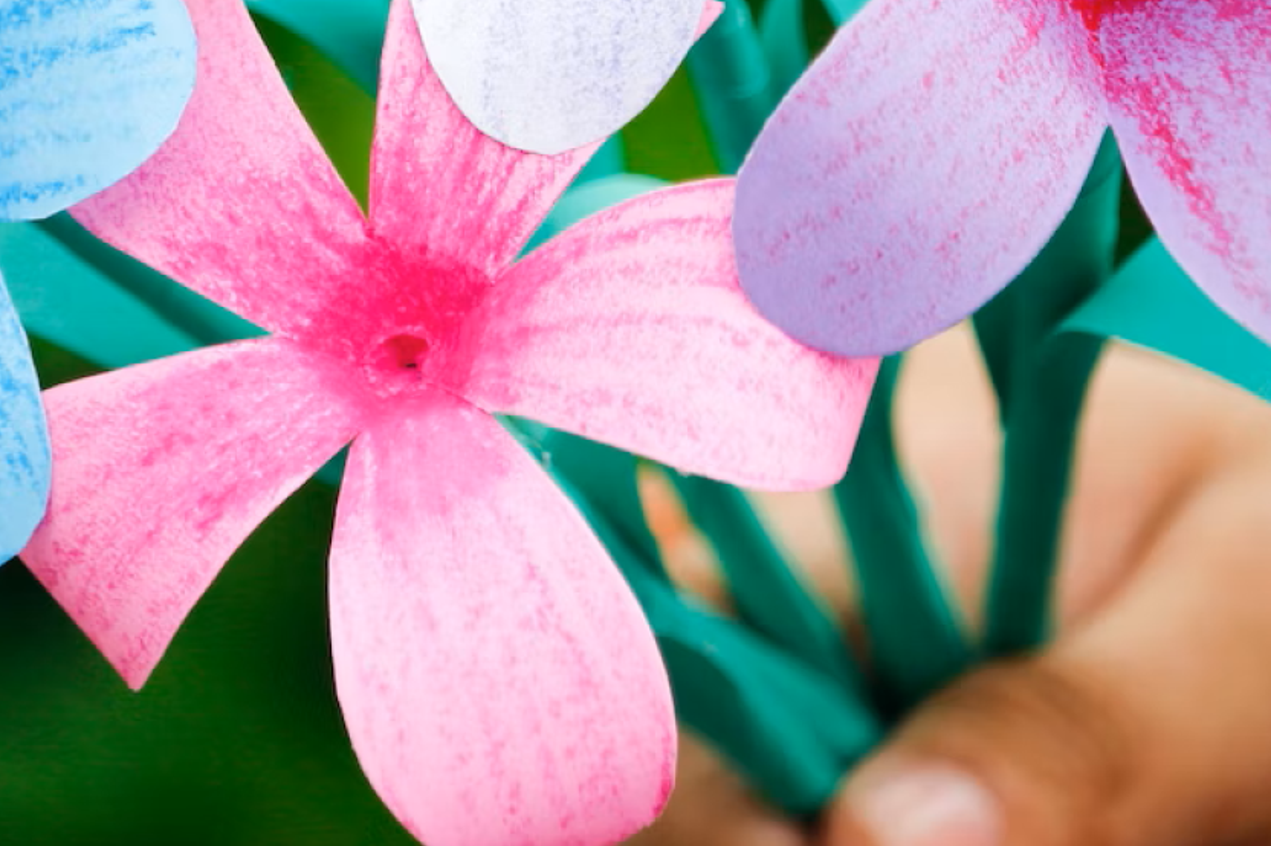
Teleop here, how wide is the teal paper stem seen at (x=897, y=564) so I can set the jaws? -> 0.3 inches
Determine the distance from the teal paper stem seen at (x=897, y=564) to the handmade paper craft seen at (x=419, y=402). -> 3.7 inches
